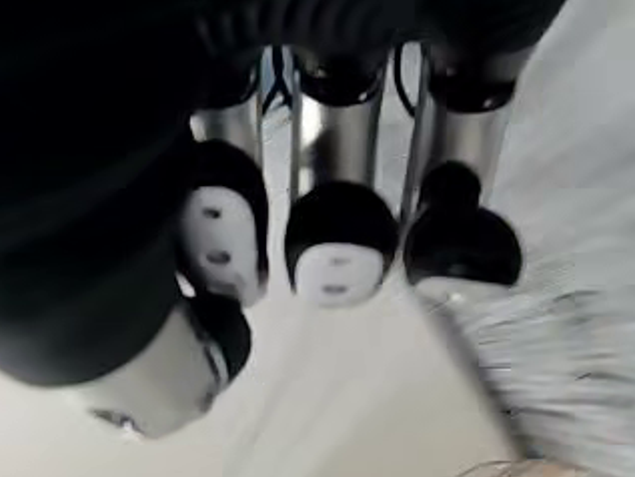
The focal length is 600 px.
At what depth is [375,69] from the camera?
127 millimetres

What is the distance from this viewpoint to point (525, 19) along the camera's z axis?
0.104 m

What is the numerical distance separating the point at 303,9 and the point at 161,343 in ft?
0.286

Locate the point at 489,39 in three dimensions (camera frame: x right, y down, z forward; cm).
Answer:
(2.7, -3.2, 10.7)

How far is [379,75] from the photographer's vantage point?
129mm

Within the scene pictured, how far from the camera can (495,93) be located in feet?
0.415

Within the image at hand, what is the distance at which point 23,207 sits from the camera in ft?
0.244

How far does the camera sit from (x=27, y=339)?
90 mm

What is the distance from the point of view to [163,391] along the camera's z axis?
0.411 feet

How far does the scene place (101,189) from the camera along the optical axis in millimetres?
81

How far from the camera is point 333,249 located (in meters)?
0.136

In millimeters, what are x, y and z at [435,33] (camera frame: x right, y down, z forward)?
(18, -33, 105)

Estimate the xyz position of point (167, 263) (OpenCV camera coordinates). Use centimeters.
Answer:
(-3.5, 0.6, 13.7)
